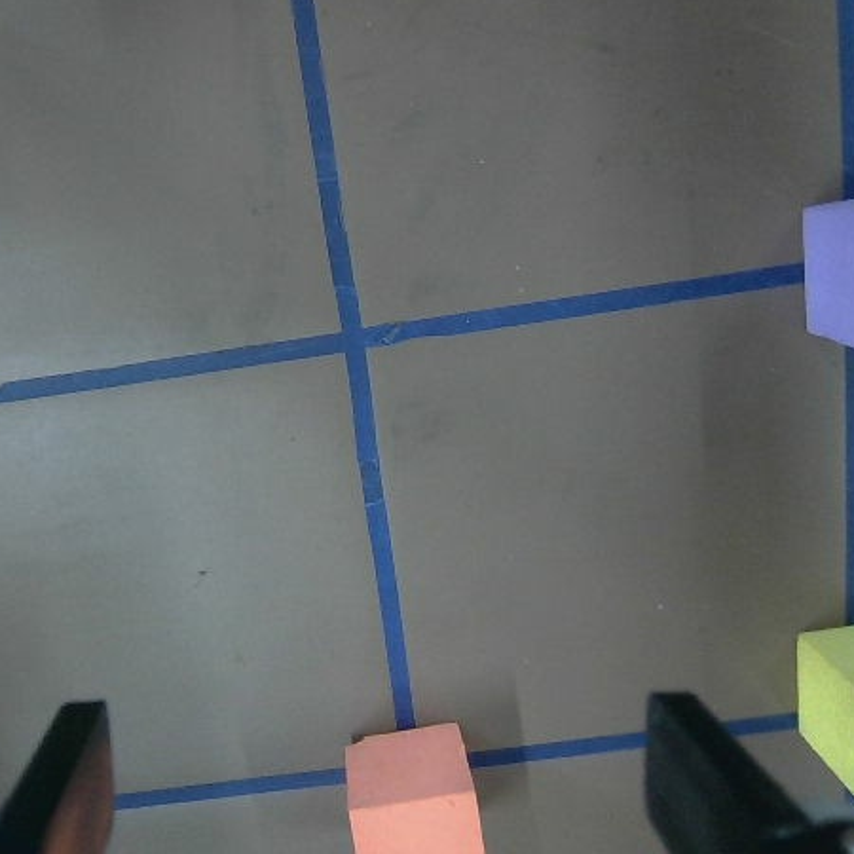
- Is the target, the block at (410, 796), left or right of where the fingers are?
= right
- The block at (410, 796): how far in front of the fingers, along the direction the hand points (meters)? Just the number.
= 0.24
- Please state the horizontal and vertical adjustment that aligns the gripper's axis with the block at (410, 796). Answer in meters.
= 0.04 to the right; 0.16 down
